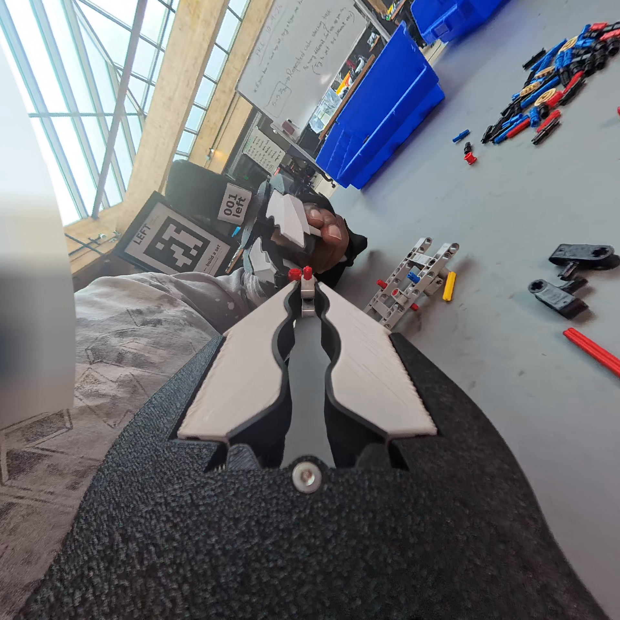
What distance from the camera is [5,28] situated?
11.887 ft

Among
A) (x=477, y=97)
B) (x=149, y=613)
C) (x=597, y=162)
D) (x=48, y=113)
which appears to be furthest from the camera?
(x=48, y=113)

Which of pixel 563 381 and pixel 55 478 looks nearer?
pixel 563 381

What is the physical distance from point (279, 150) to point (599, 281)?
2.576 meters

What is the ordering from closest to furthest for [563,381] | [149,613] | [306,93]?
[149,613] < [563,381] < [306,93]

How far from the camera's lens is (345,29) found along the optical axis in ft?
6.024

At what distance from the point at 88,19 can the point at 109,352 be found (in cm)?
730.3

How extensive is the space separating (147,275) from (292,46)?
2.391 m

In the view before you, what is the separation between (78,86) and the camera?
4576 millimetres

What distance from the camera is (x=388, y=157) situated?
0.467 m

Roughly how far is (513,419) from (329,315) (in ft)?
0.295

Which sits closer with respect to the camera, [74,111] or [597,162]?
[597,162]

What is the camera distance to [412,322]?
0.636ft

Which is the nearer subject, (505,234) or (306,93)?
(505,234)

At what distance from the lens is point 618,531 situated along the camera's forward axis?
0.247ft

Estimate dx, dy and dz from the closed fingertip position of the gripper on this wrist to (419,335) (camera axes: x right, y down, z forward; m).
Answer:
(0.077, 0.032, 0.028)

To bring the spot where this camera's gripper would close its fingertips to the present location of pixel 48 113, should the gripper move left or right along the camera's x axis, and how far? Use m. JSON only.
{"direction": "left", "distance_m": 4.410}

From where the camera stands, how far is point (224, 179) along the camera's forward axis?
265 millimetres

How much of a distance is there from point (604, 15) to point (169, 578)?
38.9cm

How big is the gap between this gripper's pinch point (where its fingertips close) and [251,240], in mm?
139

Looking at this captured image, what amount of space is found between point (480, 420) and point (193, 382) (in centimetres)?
7.9

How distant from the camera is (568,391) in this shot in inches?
3.96

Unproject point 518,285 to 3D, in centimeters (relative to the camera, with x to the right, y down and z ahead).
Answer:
(11.2, -1.3, 14.0)

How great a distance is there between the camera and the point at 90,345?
10.83 inches

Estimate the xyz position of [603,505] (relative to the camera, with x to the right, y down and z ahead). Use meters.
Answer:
(0.090, 0.060, 0.080)

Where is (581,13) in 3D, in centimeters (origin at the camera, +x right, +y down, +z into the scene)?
(23.0, -25.1, 22.1)

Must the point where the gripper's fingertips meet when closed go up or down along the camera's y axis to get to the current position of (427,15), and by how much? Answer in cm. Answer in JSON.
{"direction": "up", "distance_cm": 60.2}
